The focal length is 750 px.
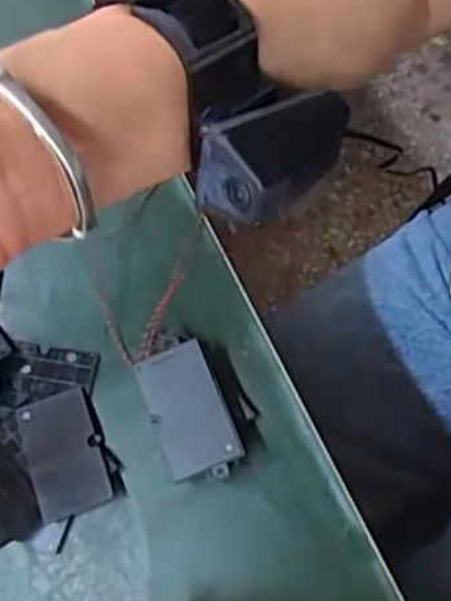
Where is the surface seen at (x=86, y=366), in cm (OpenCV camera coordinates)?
(-5.9, 2.8, 32.5)

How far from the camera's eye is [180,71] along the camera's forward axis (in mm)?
253

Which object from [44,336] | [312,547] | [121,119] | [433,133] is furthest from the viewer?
[433,133]

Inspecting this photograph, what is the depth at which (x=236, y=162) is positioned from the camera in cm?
24.4

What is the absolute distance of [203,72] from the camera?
0.261 m

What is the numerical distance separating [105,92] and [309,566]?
191mm

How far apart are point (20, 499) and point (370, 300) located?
262mm

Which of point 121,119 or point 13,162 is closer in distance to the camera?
point 13,162

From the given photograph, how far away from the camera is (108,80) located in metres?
0.243

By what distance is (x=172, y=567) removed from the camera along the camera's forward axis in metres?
0.297

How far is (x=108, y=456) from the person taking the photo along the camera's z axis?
0.311 meters

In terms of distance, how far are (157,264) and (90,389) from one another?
6.1 cm

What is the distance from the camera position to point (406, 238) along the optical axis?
0.520m

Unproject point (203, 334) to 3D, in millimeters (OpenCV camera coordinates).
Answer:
(-9, 15, 322)

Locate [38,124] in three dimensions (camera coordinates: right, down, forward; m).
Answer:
(-0.054, -0.051, 0.220)

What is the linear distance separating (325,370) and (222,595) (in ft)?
0.612

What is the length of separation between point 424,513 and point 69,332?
10.76 inches

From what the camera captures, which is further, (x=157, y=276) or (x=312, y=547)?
(x=157, y=276)

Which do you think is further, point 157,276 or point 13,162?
point 157,276

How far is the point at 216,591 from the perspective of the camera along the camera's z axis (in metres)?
0.294

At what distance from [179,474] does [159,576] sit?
0.042 meters

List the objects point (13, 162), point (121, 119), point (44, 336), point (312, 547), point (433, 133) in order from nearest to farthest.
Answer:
point (13, 162), point (121, 119), point (312, 547), point (44, 336), point (433, 133)

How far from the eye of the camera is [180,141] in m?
0.266
